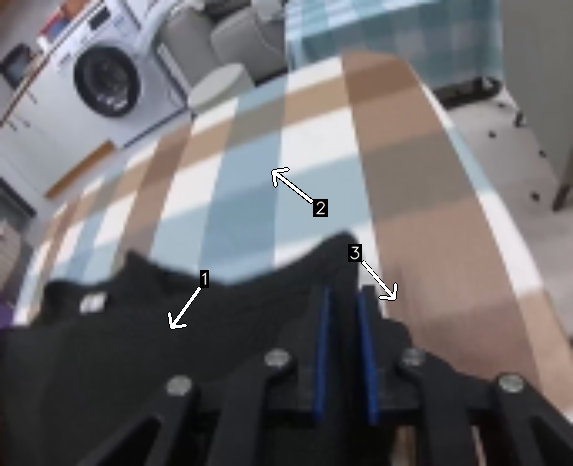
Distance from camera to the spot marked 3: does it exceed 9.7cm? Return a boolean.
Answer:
True
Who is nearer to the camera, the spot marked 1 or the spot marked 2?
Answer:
spot marked 1
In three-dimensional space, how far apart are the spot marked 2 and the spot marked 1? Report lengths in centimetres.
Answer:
14.9
